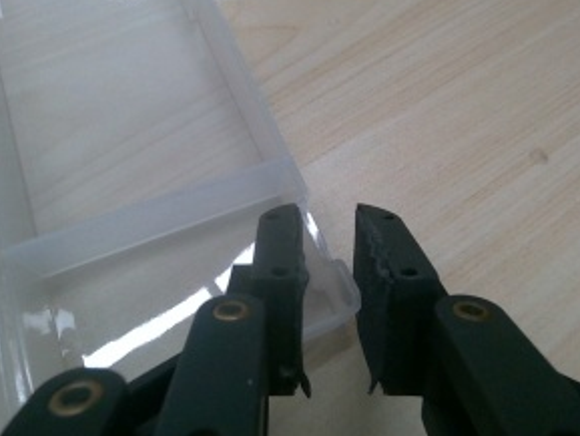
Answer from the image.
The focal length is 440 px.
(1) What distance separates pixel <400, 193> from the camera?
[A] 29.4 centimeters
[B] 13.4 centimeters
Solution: [B]
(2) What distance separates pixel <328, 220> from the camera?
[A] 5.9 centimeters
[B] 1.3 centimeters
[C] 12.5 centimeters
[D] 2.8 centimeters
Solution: [C]
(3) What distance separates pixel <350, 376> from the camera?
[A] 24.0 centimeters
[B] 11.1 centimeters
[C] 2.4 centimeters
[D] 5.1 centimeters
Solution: [B]
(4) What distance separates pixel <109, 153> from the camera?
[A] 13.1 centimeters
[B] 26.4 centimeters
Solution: [A]
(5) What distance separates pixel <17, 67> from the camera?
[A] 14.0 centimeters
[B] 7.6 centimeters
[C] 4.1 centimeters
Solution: [A]
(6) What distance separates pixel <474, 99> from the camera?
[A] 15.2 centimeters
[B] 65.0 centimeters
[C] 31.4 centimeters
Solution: [A]
